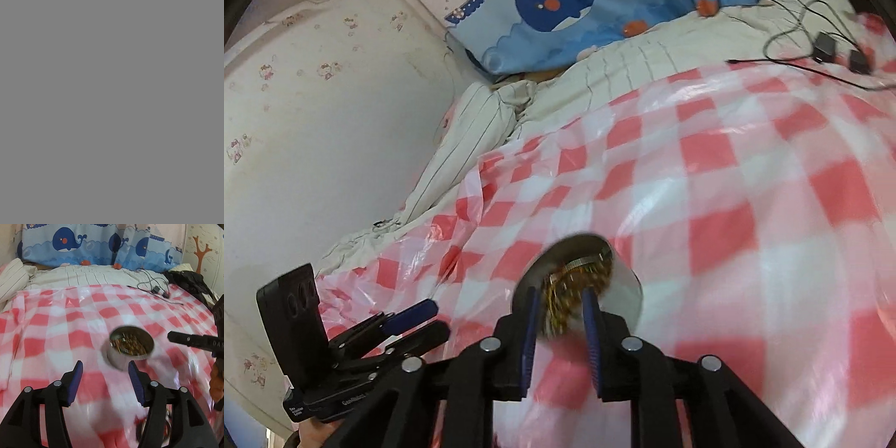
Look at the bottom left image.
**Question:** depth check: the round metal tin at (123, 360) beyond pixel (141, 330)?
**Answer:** No.

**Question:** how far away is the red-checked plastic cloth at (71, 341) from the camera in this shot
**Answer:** 21.3 cm.

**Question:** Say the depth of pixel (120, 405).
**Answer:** 14.7 cm.

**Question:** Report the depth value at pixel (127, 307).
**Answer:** 36.7 cm.

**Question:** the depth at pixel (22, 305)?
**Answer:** 24.1 cm.

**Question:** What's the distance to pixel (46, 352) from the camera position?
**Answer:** 17.4 cm.

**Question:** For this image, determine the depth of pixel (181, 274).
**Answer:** 58.7 cm.

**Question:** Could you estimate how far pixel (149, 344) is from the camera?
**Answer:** 22.2 cm.

